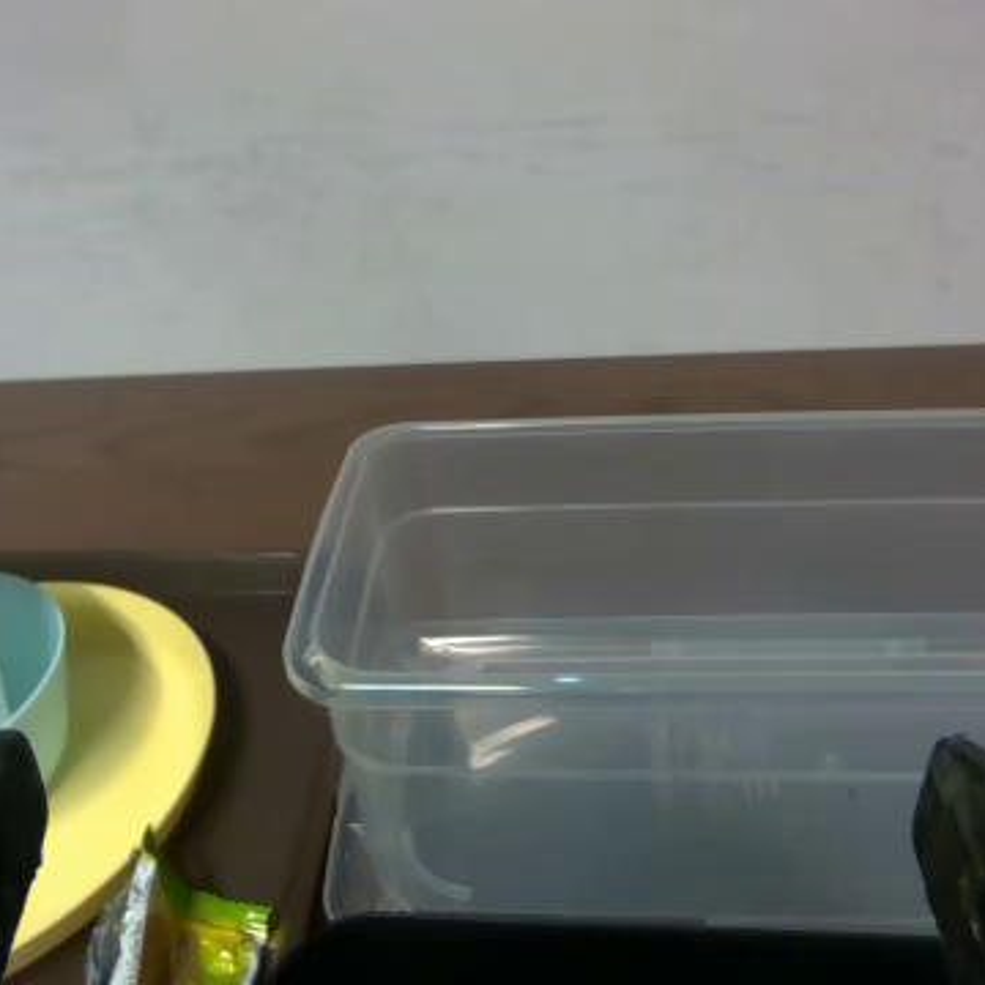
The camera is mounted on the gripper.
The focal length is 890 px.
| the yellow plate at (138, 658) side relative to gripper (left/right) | left |
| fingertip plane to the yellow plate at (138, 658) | 8.5 in |
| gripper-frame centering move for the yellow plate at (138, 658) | 5.2 in to the left, then 5.3 in down |
